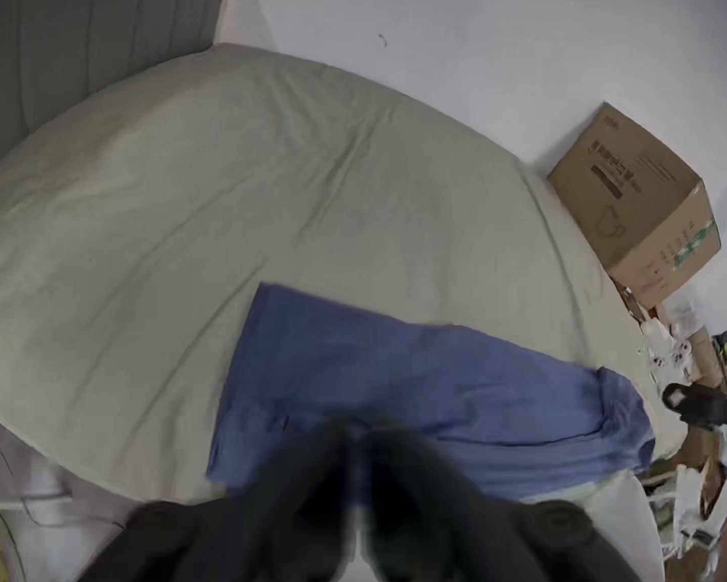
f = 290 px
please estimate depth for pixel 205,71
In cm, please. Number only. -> 47.2
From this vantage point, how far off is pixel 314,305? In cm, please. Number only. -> 24.0
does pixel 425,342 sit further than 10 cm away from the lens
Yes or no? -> Yes
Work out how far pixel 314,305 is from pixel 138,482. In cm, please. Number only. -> 18.9
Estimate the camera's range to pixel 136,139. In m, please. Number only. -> 0.274
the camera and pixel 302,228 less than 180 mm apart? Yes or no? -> No
